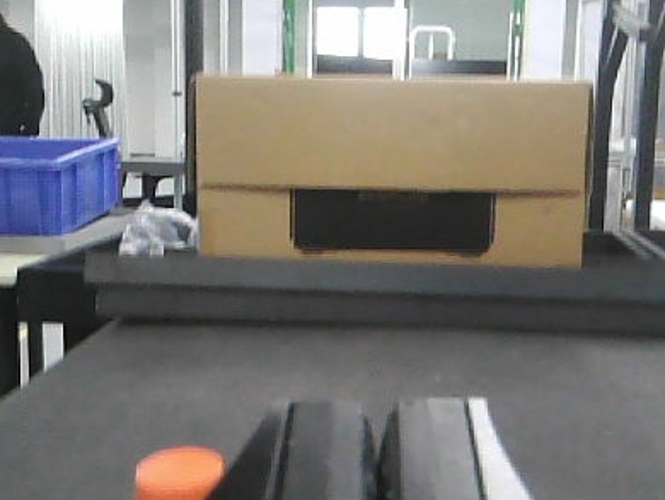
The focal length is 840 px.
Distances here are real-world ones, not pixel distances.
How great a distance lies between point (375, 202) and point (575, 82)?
26.9 centimetres

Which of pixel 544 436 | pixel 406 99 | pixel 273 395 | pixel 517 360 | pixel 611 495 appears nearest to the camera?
pixel 611 495

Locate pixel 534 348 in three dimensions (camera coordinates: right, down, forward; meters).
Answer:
(0.218, 0.107, 0.907)

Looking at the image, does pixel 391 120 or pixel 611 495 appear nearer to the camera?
pixel 611 495

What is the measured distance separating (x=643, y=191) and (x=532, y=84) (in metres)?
1.00

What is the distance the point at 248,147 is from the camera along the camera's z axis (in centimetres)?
97.1

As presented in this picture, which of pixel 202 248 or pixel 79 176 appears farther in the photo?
pixel 79 176

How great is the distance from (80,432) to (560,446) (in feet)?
1.24

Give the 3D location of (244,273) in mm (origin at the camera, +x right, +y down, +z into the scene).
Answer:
(-100, 28, 978)

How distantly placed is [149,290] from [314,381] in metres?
0.29

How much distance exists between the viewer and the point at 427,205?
979 mm

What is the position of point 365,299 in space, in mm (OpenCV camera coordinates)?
(39, 57, 976)

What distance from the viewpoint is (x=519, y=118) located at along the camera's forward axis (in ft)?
3.11

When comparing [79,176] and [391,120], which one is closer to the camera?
[391,120]

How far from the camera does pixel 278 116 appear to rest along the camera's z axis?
0.96 metres

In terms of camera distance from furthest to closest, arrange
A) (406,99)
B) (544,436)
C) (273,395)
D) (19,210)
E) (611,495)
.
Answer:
(19,210), (406,99), (273,395), (544,436), (611,495)

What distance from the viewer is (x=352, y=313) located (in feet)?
3.22

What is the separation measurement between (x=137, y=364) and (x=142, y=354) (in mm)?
33

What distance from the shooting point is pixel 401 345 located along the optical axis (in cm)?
91.3

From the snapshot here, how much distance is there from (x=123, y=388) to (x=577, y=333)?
49.8cm

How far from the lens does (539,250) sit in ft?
3.23

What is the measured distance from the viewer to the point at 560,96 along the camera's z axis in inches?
37.11

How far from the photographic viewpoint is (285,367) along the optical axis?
84.2 centimetres
